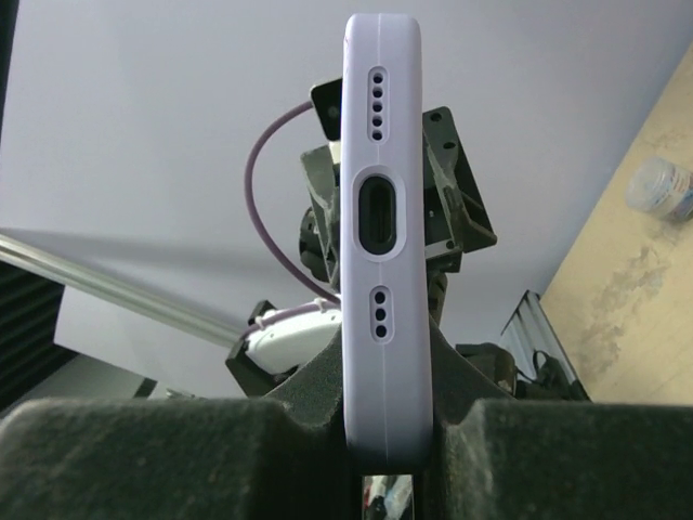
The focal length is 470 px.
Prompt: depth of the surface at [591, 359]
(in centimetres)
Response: Approx. 53.2cm.

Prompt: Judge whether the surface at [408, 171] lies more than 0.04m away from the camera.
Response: Yes.

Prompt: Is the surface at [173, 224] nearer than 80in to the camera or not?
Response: Yes.

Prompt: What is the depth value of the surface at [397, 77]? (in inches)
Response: Approx. 3.3in.

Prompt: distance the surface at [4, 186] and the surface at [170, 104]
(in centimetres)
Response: Approx. 35.0cm.

